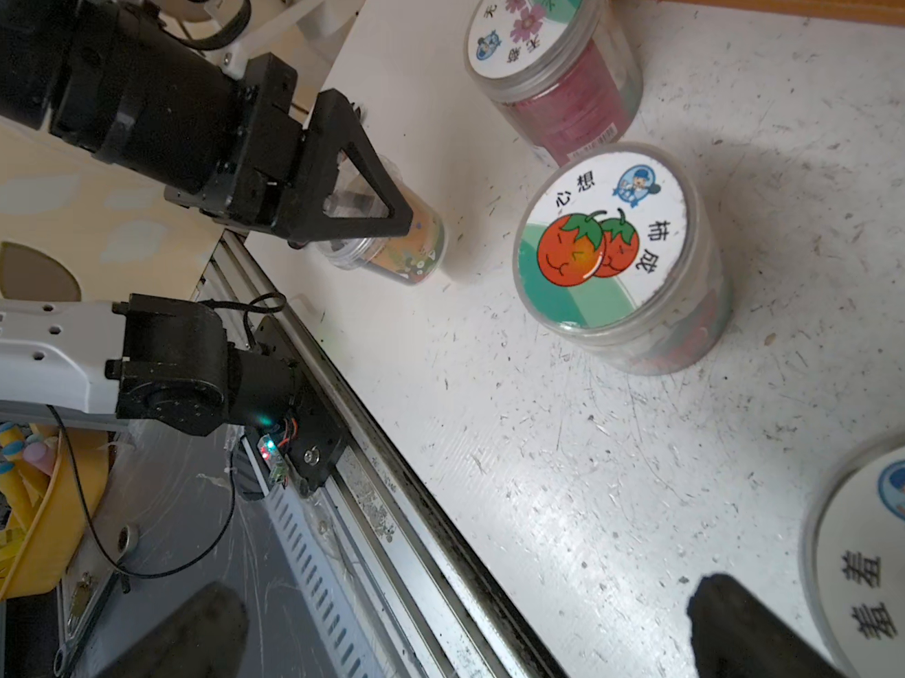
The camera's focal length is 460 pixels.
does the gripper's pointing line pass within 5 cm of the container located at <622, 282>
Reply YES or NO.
NO
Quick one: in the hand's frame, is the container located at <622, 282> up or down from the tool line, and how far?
2.7 cm up
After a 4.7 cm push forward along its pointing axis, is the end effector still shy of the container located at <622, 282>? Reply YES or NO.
YES
